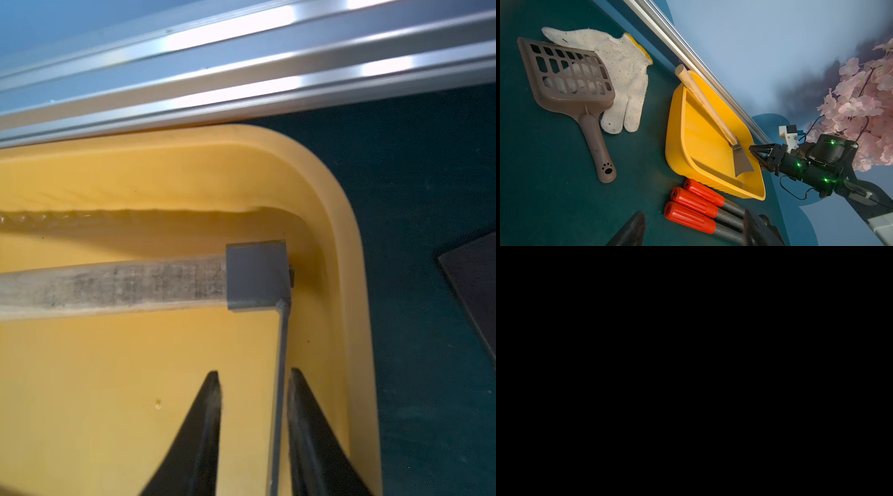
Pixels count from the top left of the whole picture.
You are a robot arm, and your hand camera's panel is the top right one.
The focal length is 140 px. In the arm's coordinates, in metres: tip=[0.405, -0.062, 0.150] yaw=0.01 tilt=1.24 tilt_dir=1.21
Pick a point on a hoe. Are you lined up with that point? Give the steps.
Hoe: at (704, 102)
Spot straight below the gripper: (615, 222)
Gap right in the image: about 0.096 m
Gap up in the image: about 0.217 m
Image right, in the arm's axes = (cos(yaw), sin(yaw)) = (cos(0.01), sin(0.01)) = (1.000, 0.010)
Image up, in the arm's axes = (-sin(yaw), cos(yaw)) = (-0.010, 1.000)
Move = gap right * image right + gap up * image up = 0.096 * (1.000, 0.010) + 0.217 * (-0.010, 1.000) = (0.094, 0.218) m
Goal = tip + move = (0.405, -0.062) + (0.094, 0.218) = (0.499, 0.156) m
Length of the move = sqrt(0.094^2 + 0.218^2) = 0.237 m
Lined up (within 0.02 m)? 0.237 >= 0.02, so no
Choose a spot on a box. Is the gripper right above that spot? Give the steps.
Box: at (681, 149)
Spot straight below the gripper: (615, 222)
Gap right in the image: about 0.046 m
Gap up in the image: about 0.091 m
Image right, in the arm's axes = (cos(yaw), sin(yaw)) = (cos(0.01), sin(0.01)) = (1.000, 0.010)
Image up, in the arm's axes = (-sin(yaw), cos(yaw)) = (-0.010, 1.000)
Move = gap right * image right + gap up * image up = 0.046 * (1.000, 0.010) + 0.091 * (-0.010, 1.000) = (0.045, 0.091) m
Goal = tip + move = (0.405, -0.062) + (0.045, 0.091) = (0.450, 0.029) m
Length of the move = sqrt(0.045^2 + 0.091^2) = 0.102 m
Lined up (within 0.02 m)? 0.102 >= 0.02, so no
